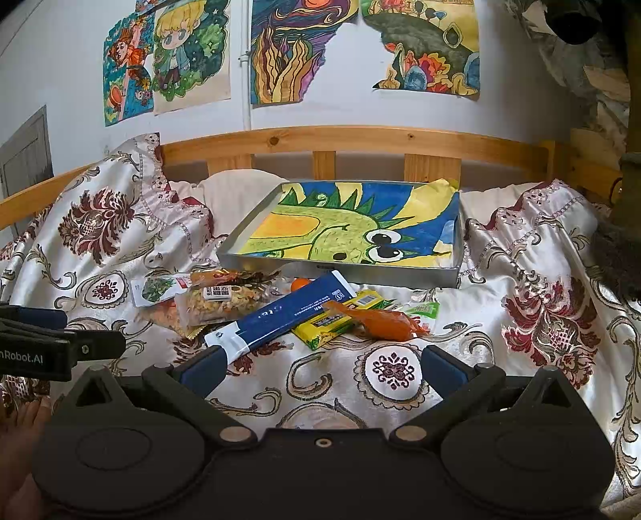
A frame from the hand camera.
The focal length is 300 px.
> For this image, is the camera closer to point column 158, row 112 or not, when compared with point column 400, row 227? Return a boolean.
false
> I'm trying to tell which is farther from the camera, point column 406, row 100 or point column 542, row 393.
point column 406, row 100
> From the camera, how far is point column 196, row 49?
55.8 cm
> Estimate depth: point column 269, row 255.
47.4 cm
